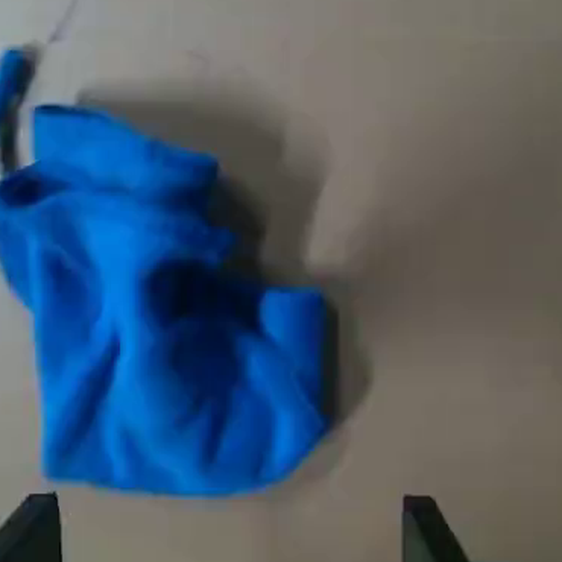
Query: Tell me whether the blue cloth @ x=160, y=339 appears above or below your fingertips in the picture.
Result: above
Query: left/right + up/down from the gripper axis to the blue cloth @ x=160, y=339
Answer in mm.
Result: 23mm to the left, 39mm up
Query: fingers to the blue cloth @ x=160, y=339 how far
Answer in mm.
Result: roughly 51mm
